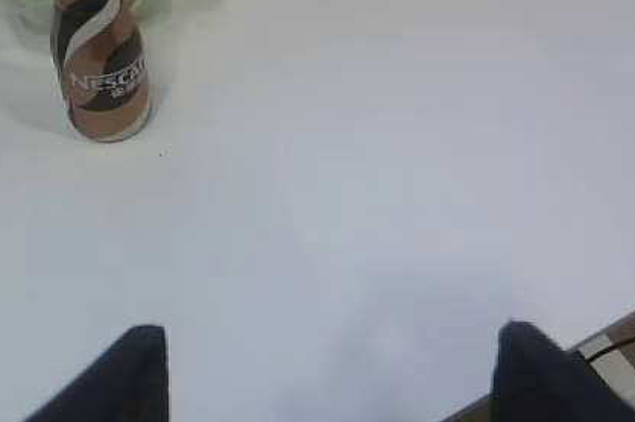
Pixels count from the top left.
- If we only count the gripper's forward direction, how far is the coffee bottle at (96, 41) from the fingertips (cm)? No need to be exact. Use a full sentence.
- For the fingertips to be even with the coffee bottle at (96, 41), the arm must advance 36 cm.
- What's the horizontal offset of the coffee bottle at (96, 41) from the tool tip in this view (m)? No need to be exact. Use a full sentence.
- In the left-right direction, the coffee bottle at (96, 41) is displaced from the claw by 0.14 m left.
